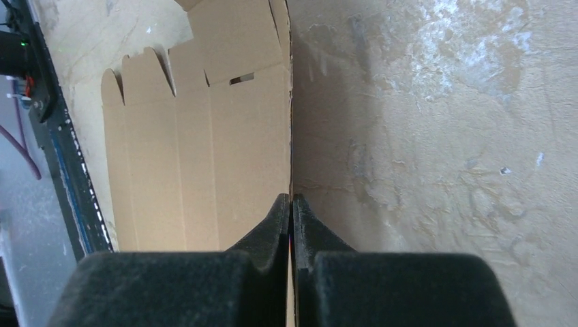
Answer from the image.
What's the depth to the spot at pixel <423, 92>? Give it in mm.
149 millimetres
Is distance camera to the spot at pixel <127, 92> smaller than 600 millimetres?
yes
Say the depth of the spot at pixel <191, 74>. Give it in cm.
23.8 centimetres
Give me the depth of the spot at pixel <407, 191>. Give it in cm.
15.9 centimetres
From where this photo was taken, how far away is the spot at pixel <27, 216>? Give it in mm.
556 millimetres
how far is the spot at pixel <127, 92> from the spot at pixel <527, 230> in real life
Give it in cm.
33.2 centimetres
